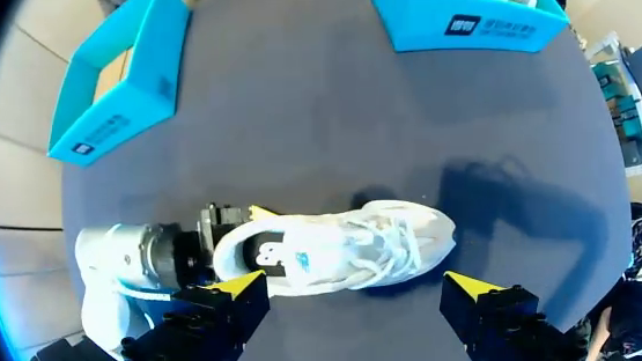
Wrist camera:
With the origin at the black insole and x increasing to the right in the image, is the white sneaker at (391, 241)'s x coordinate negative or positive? positive
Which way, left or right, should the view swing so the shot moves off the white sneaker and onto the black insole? left
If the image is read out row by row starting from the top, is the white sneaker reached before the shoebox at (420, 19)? no
